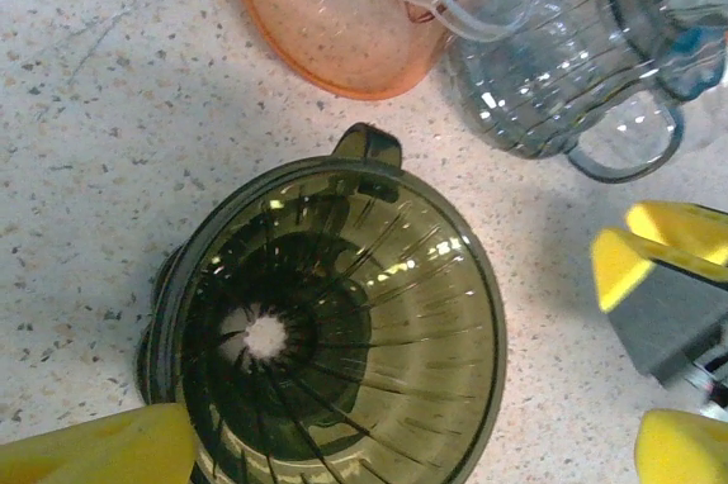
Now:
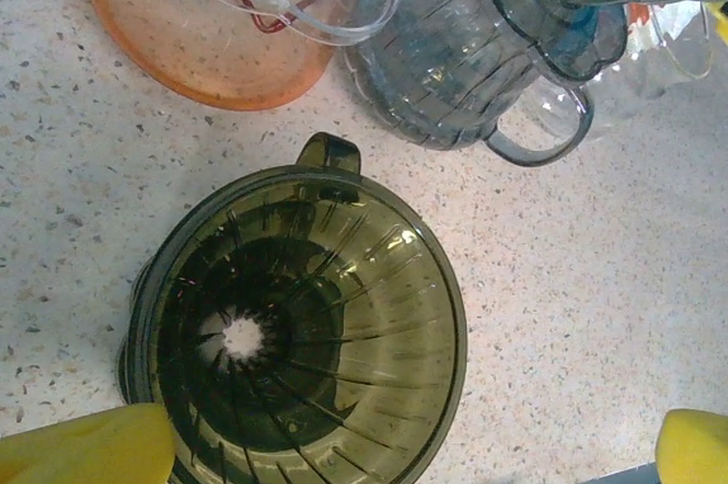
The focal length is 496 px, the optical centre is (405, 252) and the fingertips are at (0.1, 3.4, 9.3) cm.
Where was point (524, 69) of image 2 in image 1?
[626, 84]
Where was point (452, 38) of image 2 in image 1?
[561, 49]
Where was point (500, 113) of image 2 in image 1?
[586, 128]
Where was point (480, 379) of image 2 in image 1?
[539, 387]
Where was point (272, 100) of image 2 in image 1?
[376, 93]
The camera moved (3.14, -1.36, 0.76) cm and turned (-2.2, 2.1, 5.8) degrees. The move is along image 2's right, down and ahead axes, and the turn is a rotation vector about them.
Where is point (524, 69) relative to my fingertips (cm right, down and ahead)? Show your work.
Same point in image 1: (626, 84)
Lens distortion: small
Without the rotation = (626, 84) rotated by (2.2, -2.1, -5.8) degrees = (589, 45)
Parallax in x = 589 − 524 = 65 px
Pixels from centre = 589 − 405 = 184 px
Depth = (focal length × move right − pixels from centre × move ahead) ÷ parallax = (496 × 3.14 − 184 × 0.76) ÷ 65 = (1557.44 − 139.84) ÷ 65 = 1417.6 ÷ 65 = 21.8 cm
Right of the camera = (x − centre x) × depth ÷ focal length = (524 − 405) × 21.8 ÷ 496 = 5.2 cm
Down from the camera = (y − centre y) × depth ÷ focal length = (69 − 252) × 21.8 ÷ 496 = -8.0 cm
From the fingertips = (right, down, depth) − fingertips = (5.2, -8.0, 21.8) − (0.1, 3.4, 9.3) = (5.1, -11.4, 12.5) cm
Between the fingers? no
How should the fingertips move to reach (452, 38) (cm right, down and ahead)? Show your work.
Same point in image 1: (561, 49)
Lens distortion: small
Without the rotation = (561, 49) rotated by (2.2, -2.1, -5.8) degrees = (521, 15)
Parallax in x = 521 − 452 = 69 px
Pixels from centre = 521 − 405 = 116 px
Depth = (focal length × move right − pixels from centre × move ahead) ÷ parallax = (496 × 3.14 − 116 × 0.76) ÷ 69 = (1557.44 − 88.16) ÷ 69 = 1469.28 ÷ 69 = 21.3 cm
Right of the camera = (x − centre x) × depth ÷ focal length = (452 − 405) × 21.3 ÷ 496 = 2.0 cm
Down from the camera = (y − centre y) × depth ÷ focal length = (38 − 252) × 21.3 ÷ 496 = -9.2 cm
From the fingertips = (right, down, depth) − fingertips = (2.0, -9.2, 21.3) − (0.1, 3.4, 9.3) = (1.9, -12.6, 12.0) cm
Between the fingers? no
